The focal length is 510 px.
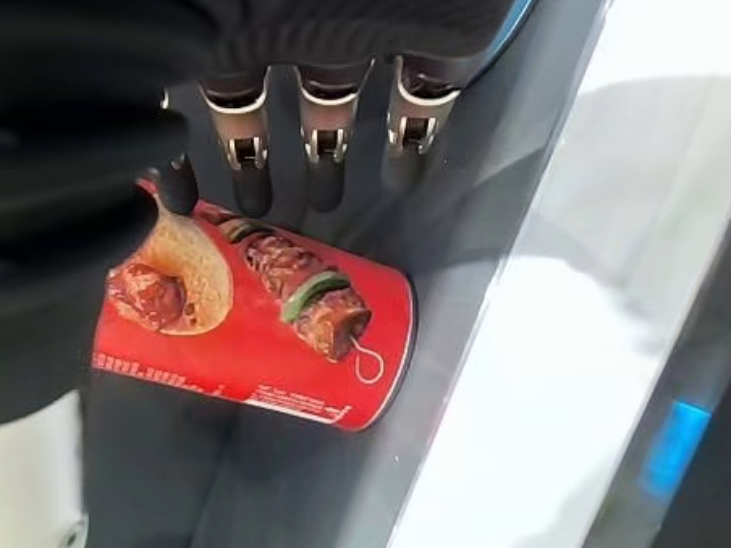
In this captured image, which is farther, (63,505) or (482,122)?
(482,122)

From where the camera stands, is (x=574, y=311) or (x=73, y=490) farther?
(x=574, y=311)

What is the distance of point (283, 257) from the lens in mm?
155

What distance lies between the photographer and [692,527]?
0.127m

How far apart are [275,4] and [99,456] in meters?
0.389

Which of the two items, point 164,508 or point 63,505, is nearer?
point 63,505

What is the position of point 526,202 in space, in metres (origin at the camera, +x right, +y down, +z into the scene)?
(0.039, -0.018, 0.135)

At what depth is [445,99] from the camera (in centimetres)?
13.2

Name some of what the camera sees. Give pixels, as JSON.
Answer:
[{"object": "red tube", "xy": [264, 319]}]

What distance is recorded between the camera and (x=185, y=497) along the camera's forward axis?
0.384 m

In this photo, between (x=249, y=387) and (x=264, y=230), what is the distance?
0.049 metres

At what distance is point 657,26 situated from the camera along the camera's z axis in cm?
11.6

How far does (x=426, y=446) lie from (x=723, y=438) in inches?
2.56

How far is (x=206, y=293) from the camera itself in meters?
0.140

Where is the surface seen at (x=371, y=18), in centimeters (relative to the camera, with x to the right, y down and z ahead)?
(0.1, -3.6, 7.4)

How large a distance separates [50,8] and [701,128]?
0.111m

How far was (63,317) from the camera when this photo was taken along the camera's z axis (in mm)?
53

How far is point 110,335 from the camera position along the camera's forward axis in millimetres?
130
